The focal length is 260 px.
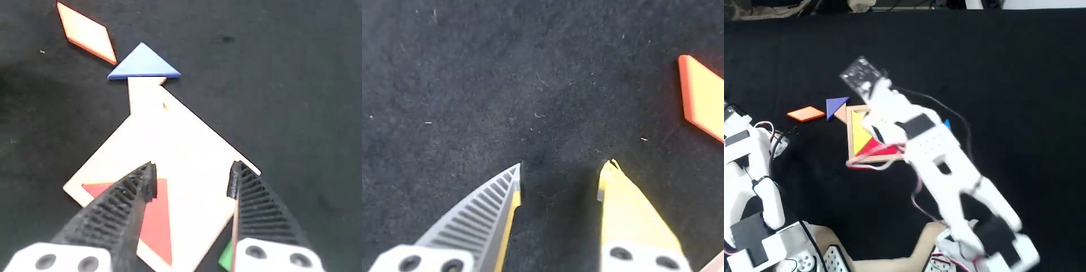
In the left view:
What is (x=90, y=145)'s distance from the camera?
0.748 ft

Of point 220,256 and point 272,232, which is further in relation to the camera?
point 220,256

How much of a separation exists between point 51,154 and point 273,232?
0.196 meters

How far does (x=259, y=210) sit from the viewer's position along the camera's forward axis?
9.4 cm

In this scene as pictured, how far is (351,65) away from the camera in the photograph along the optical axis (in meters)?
0.290

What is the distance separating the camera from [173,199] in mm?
225

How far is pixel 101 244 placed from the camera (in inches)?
3.14

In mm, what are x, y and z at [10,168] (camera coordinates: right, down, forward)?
(-139, 30, 214)

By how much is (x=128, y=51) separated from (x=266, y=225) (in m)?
0.215

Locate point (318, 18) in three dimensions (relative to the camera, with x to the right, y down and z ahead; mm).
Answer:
(164, -132, 299)

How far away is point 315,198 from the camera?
0.815 feet

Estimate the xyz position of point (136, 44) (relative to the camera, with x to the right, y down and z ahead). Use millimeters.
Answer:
(-42, -87, 257)

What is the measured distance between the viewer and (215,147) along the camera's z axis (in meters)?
0.243

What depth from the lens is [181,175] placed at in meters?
0.232

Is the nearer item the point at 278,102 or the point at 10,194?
the point at 10,194

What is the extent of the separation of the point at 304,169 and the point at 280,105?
6.8 cm

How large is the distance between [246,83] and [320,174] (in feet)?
0.378

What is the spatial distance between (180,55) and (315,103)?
0.150 meters

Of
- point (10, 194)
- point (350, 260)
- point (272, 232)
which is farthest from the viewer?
point (350, 260)

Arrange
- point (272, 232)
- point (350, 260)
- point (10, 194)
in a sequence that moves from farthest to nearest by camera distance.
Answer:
point (350, 260) > point (10, 194) > point (272, 232)

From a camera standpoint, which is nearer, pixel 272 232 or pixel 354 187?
pixel 272 232

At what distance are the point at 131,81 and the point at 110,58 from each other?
3.0 centimetres

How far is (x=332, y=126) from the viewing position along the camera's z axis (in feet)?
0.879
